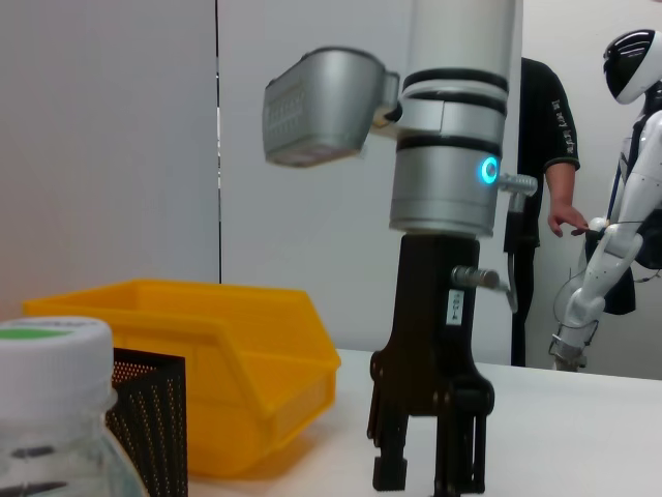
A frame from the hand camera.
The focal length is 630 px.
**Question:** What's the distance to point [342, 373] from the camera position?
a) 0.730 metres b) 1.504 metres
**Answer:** a

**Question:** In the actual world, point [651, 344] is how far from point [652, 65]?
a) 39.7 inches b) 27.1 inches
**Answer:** a

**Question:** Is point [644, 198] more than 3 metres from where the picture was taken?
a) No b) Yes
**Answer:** a

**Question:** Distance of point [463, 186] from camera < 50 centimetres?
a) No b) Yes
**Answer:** b

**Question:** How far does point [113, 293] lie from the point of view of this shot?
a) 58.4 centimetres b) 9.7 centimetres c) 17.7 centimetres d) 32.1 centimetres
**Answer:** a

